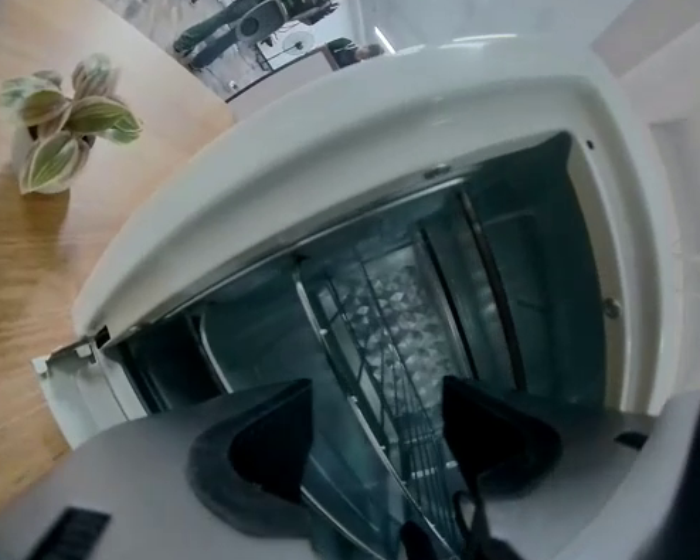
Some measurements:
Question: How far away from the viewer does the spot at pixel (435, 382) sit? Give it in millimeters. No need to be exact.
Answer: Somewhere near 291 mm.

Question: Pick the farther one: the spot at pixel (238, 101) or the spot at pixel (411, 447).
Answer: The spot at pixel (238, 101) is farther.

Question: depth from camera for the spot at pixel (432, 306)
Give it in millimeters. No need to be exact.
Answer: Maybe 279 mm.

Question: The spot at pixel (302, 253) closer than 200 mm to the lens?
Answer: Yes

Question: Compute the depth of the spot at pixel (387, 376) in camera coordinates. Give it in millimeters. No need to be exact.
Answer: It's roughly 302 mm from the lens.

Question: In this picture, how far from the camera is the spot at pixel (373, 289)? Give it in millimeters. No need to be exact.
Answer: Approximately 291 mm.

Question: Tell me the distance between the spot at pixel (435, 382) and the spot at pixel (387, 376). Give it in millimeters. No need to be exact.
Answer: That's roughly 75 mm.

